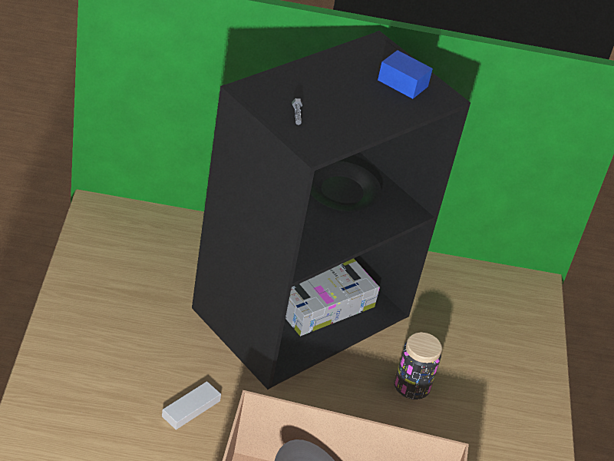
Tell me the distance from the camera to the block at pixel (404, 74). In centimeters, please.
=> 232
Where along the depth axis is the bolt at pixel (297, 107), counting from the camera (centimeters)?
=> 225
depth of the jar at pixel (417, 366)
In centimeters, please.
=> 249
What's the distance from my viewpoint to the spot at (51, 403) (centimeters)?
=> 242
